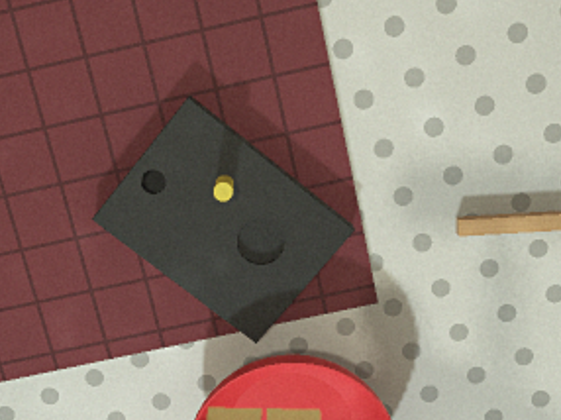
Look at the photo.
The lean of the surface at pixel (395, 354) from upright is 90 deg.
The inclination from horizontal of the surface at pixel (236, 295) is 0 deg.
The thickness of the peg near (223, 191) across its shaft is 0.009 metres.
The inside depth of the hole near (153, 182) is 0.007 metres.
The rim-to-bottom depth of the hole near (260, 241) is 0.003 metres.
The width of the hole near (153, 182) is 0.013 metres.
